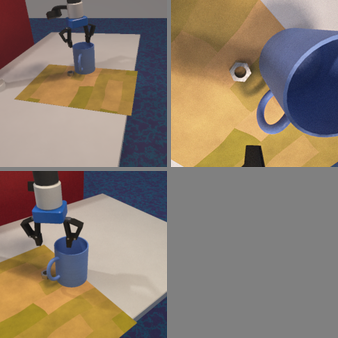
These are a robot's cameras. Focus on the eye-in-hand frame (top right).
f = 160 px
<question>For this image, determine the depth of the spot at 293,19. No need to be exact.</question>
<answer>22 cm</answer>
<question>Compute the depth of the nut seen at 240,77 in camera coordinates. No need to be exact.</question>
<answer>22 cm</answer>
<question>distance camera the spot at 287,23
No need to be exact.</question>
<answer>22 cm</answer>
